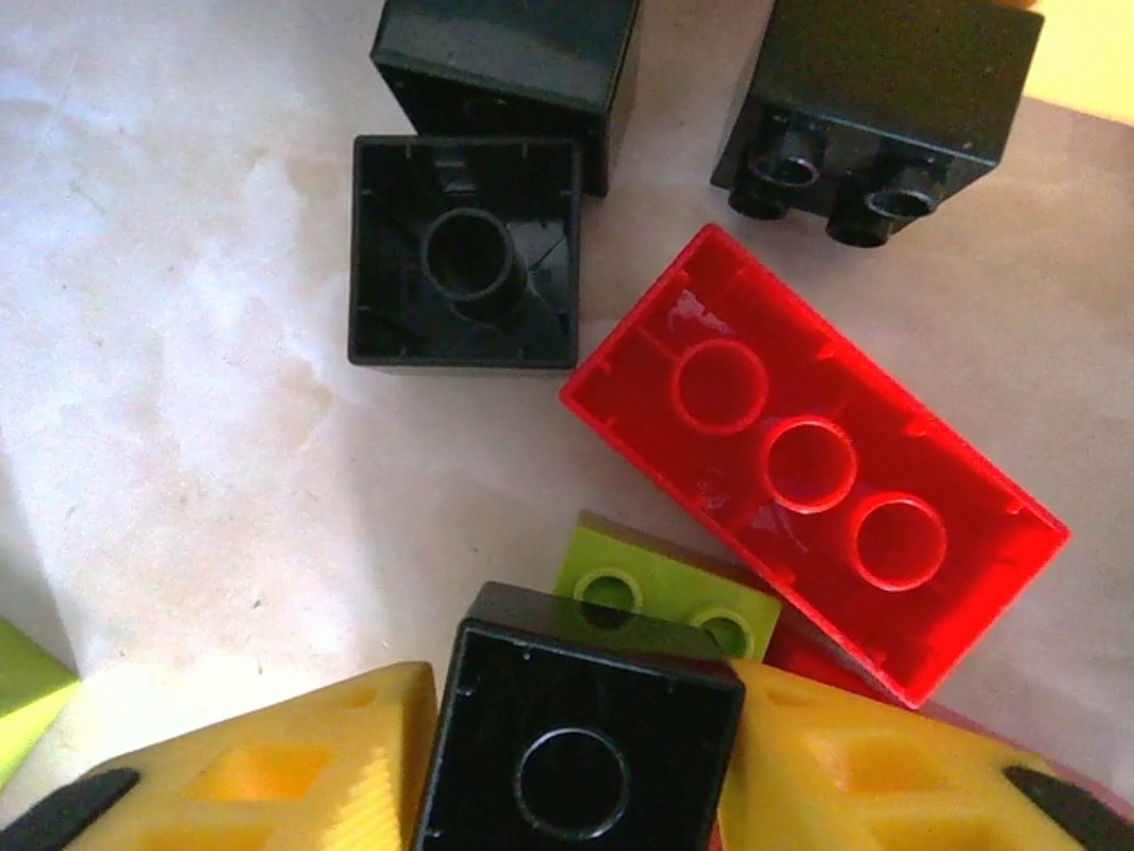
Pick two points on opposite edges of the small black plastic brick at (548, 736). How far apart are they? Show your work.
Real size ≈ 3.1 cm
Opposite edges: (441, 713), (724, 774)
Size in the image = sqrt((724 - 441)^2 + (774 - 713)^2) = 289 px
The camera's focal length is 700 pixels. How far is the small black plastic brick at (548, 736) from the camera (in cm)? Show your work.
Depth = focal length * real size / size in the image = 700 * 3.1 / 289 = 7.5 cm
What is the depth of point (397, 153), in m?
0.095
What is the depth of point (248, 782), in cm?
7.0
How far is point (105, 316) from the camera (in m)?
0.122
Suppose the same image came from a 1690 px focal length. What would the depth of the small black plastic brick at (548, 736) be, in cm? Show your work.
Depth = focal length * real size / size in the image = 1690 * 3.1 / 289 = 18.1 cm
